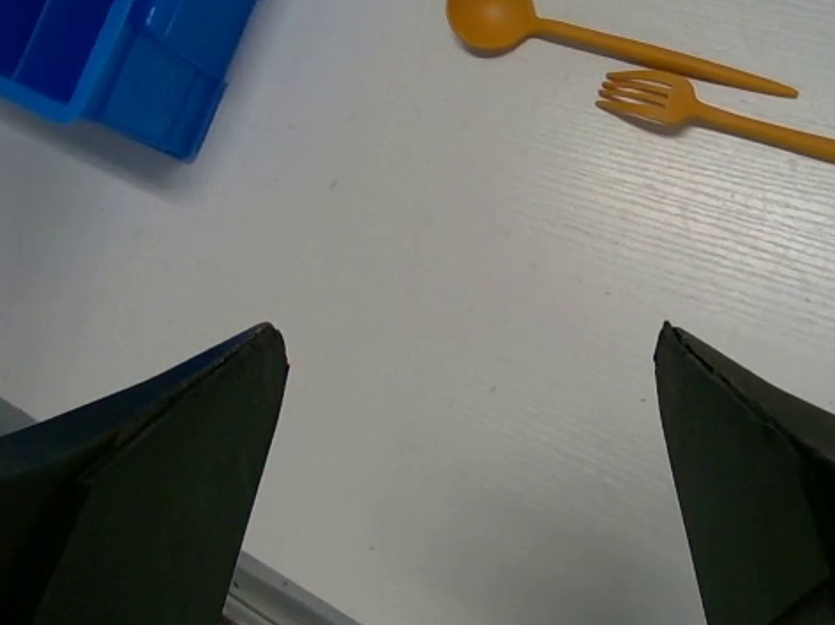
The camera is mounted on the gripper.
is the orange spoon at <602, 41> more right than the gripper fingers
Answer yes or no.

yes

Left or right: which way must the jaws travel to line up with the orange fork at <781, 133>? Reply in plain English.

Compared with the jaws, the orange fork at <781, 133> is off to the right.

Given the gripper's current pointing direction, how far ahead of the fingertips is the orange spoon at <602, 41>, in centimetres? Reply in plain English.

The approach-axis offset between the TCP and the orange spoon at <602, 41> is 21.6 centimetres.

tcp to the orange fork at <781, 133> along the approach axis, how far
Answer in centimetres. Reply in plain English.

The approach-axis offset between the TCP and the orange fork at <781, 133> is 15.7 centimetres.

